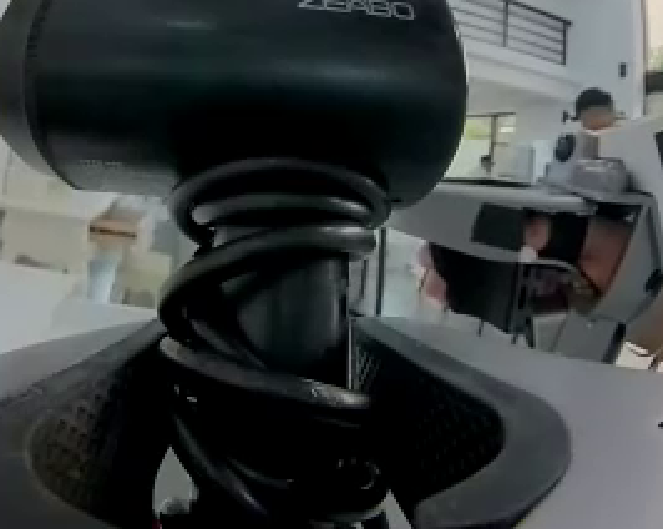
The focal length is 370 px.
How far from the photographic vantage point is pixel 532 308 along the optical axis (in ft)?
0.71

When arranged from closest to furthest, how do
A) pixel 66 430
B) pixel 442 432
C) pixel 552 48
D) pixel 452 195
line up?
pixel 66 430 → pixel 442 432 → pixel 452 195 → pixel 552 48

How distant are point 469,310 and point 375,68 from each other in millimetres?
187

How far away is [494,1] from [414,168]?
19.104 ft

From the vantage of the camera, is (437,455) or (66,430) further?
(437,455)

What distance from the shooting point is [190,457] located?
10.1cm

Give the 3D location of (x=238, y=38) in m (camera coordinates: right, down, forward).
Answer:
(-0.022, -0.054, 0.077)

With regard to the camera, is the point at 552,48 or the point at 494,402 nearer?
the point at 494,402

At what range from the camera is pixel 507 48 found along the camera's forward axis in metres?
4.39

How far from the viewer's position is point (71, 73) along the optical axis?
2.78 inches

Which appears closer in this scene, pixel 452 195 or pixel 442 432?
pixel 442 432

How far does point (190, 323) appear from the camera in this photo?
102mm

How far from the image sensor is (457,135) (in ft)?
0.33

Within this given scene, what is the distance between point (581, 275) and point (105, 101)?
0.22 metres

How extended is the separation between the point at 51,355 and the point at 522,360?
0.361 feet

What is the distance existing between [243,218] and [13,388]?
0.07 meters

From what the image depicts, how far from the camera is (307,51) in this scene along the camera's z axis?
3.20 inches

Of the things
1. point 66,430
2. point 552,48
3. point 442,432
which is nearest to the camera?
point 66,430

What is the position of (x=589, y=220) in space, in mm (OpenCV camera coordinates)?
(126, -14, 175)

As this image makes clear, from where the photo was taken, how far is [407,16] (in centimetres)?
8.5

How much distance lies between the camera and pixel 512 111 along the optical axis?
5330 millimetres

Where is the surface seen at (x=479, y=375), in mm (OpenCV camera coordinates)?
(33, 25, 87)

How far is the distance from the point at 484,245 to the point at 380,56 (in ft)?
0.41
